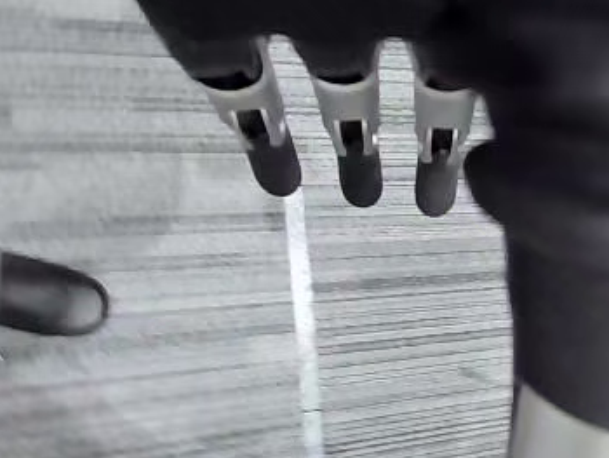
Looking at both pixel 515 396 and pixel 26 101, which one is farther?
pixel 26 101

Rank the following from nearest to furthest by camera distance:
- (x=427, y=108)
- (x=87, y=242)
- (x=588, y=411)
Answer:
(x=588, y=411) → (x=427, y=108) → (x=87, y=242)

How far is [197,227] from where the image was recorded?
0.577m

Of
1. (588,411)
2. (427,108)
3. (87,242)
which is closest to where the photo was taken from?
(588,411)

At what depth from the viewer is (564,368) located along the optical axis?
0.062 meters

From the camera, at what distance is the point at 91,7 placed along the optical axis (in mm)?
588

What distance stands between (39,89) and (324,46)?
553 millimetres

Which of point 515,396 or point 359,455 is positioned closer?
point 515,396

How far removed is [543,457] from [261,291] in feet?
1.703

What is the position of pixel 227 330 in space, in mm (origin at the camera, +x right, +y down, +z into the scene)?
(-80, 107, 572)

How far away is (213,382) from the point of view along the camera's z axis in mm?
566

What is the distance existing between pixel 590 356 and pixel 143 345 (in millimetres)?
551

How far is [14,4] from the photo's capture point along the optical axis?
0.579 m

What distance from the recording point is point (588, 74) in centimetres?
4.9

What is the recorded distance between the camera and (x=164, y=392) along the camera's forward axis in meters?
0.560

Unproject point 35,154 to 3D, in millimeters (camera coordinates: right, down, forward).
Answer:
(-241, -64, 568)

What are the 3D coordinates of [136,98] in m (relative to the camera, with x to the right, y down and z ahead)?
(-0.156, -0.122, 0.584)

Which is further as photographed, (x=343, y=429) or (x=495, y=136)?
(x=343, y=429)

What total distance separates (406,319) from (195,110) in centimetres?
31.2

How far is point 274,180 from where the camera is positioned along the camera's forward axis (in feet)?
0.583

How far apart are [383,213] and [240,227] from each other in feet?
0.519

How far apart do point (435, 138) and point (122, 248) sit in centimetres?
46.9

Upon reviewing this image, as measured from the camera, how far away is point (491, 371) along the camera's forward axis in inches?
23.85
